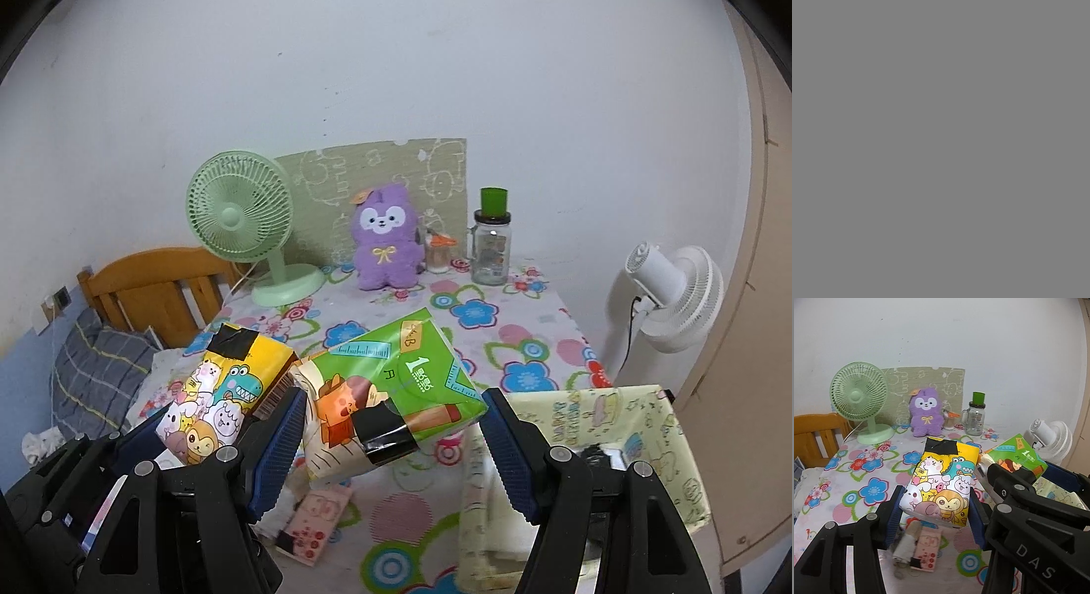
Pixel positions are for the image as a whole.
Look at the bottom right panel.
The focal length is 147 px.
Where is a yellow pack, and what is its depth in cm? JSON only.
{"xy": [941, 482], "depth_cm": 10.7}
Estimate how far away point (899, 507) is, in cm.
9.4
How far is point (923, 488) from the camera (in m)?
0.105
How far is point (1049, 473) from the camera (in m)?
0.121
